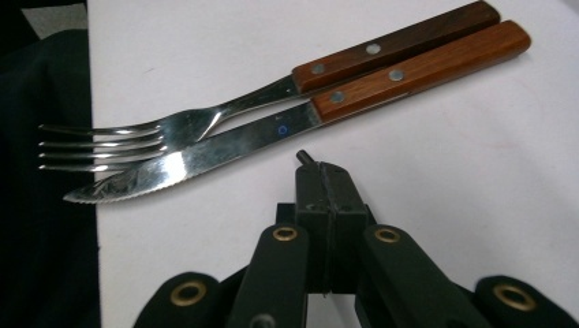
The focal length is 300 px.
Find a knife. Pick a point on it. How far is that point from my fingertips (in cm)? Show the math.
Where the fingertips would meet: pixel (312, 181), depth ≈ 11.2 cm
Knife: pixel (499, 43), depth ≈ 12.4 cm
Ahead = object depth - fingertip depth = 12.4 - 11.2 = 1.2 cm
Right of the fingertips ≈ 8.0 cm
Down from the fingertips ≈ -5.8 cm
Straight-line distance = sqrt(ahead^2 + right^2 + down^2) = sqrt(1.2^2 + 8.0^2 + (-5.8)^2) = 10.0 cm
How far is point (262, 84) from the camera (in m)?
0.142
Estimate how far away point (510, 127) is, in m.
0.117
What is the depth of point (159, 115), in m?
0.140
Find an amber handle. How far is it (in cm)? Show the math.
Pixel: (418, 37)
Opposite edges: (391, 33), (401, 59)
Size in pixels = sqrt((401 - 391)^2 + (59 - 33)^2) = 28 px
Real size ≈ 1.3 cm
Depth = focal length * real size / size in pixels = 300 * 1.3 / 28 = 13.9 cm
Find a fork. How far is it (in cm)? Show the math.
Pixel: (145, 140)
Opposite edges: (41, 159), (436, 47)
Size in pixels = sqrt((436 - 41)^2 + (159 - 47)^2) = 411 px
Real size ≈ 17.0 cm
Depth = focal length * real size / size in pixels = 300 * 17.0 / 411 = 12.4 cm
